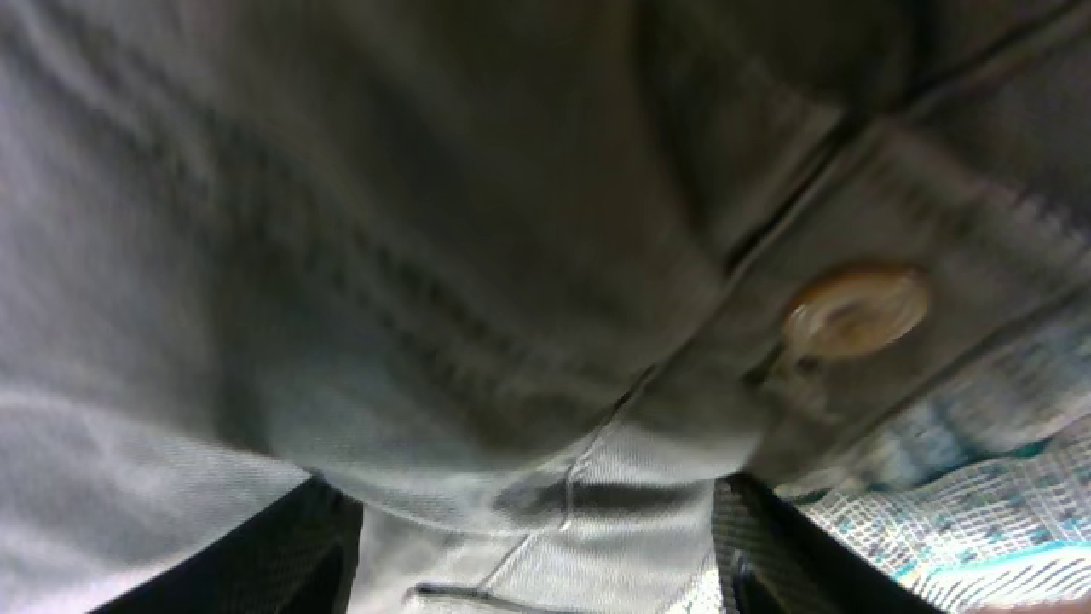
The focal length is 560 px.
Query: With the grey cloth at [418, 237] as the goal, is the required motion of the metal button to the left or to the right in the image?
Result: left
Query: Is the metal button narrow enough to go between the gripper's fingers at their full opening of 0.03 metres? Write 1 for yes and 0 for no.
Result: 1
